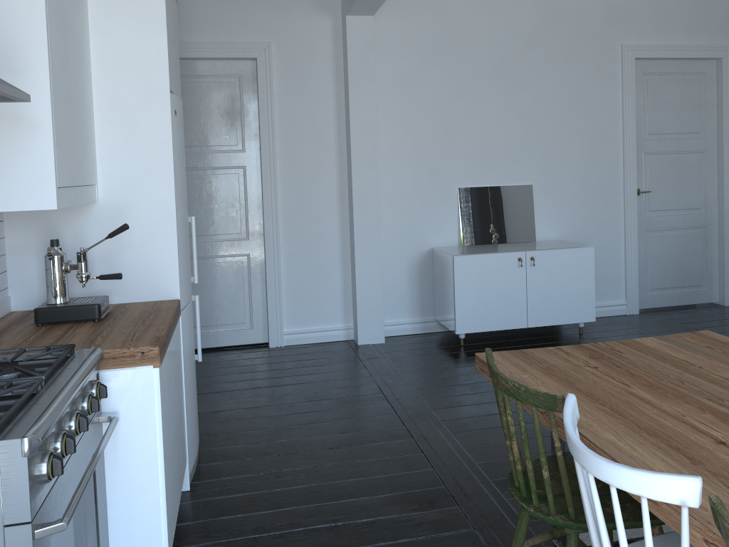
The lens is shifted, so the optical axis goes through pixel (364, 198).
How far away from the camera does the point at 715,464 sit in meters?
1.45

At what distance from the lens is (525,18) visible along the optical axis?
18.0 feet

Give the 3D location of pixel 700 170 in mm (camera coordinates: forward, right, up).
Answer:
(5967, 3202, 268)

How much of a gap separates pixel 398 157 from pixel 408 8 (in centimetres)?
126

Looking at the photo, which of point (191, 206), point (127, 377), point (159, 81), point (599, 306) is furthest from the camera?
point (599, 306)

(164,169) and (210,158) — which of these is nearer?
(164,169)

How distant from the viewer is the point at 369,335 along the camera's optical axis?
511 centimetres

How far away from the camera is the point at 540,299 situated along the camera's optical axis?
501 cm

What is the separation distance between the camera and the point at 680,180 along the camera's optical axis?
233 inches

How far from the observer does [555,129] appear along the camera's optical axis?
5.59m

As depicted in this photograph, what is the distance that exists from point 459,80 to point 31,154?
3.94m

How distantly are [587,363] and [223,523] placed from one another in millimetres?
1591

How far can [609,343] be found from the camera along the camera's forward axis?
8.05 ft

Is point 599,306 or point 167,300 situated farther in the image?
point 599,306

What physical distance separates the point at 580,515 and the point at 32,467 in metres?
1.41

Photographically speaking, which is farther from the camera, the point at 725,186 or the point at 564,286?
the point at 725,186

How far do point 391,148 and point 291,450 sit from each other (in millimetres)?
2761

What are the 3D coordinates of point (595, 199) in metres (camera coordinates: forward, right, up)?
(5.70, 2.10, 0.00)

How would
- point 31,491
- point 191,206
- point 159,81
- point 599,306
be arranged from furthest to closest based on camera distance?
point 599,306, point 191,206, point 159,81, point 31,491

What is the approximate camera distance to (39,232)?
105 inches

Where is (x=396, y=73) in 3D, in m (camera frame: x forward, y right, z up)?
(5.28, 0.27, 1.06)

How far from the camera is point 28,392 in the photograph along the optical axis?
1522 mm

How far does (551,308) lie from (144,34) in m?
3.73
